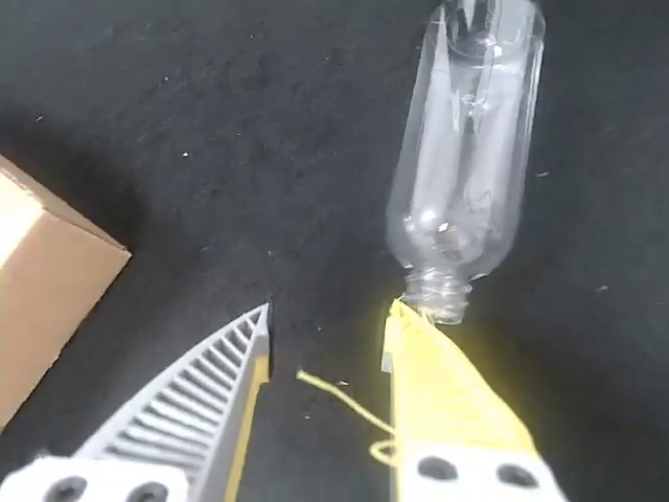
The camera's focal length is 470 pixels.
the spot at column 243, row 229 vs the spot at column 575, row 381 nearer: the spot at column 575, row 381
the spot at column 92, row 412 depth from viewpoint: 24.2 centimetres
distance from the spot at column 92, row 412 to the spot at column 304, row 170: 16.6 centimetres
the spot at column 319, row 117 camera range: 26.8 centimetres
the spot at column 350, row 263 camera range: 22.5 centimetres
